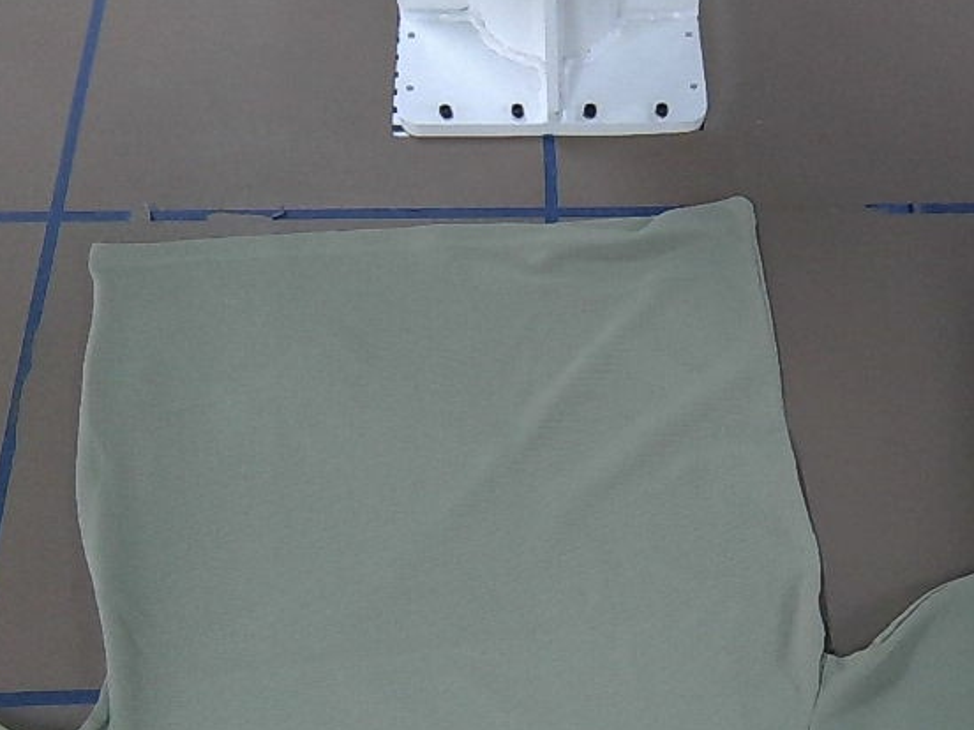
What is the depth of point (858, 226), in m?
1.010
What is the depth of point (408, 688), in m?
0.819
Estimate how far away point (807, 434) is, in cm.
92.1
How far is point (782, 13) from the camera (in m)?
1.113
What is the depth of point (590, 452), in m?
0.905
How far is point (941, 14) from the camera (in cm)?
112.0
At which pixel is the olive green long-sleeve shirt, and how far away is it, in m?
(473, 718), 0.816 m
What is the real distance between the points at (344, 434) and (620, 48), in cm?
43.1
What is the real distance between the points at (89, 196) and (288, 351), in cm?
22.1
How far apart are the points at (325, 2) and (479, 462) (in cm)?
48.6
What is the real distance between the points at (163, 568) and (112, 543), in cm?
3.8
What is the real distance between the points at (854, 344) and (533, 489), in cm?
28.1
